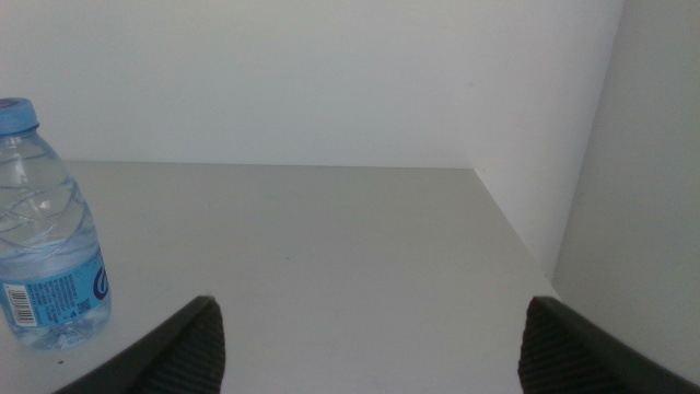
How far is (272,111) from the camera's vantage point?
61.7 cm

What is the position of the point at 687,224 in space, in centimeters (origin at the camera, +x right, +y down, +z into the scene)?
(34.0, 2.5, 48.9)

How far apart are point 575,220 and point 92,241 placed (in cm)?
62.8

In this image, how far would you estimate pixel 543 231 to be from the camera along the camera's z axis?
2.402ft

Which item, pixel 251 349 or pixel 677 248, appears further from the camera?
pixel 677 248

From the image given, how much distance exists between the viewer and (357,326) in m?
0.369

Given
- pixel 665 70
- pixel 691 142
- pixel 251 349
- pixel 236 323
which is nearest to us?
pixel 251 349

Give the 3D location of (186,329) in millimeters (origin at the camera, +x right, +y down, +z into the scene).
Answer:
(-31, 25, 97)

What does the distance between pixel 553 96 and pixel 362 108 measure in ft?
0.811

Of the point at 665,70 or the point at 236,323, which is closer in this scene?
the point at 236,323

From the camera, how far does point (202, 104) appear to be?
1.989 ft

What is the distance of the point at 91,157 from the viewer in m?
0.628

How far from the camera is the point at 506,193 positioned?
2.291 feet

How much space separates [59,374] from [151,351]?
28.5 cm

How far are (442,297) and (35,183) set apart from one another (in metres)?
0.301

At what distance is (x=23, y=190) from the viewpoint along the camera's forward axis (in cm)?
29.0

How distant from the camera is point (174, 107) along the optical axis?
60.5 centimetres

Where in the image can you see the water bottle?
(45,229)
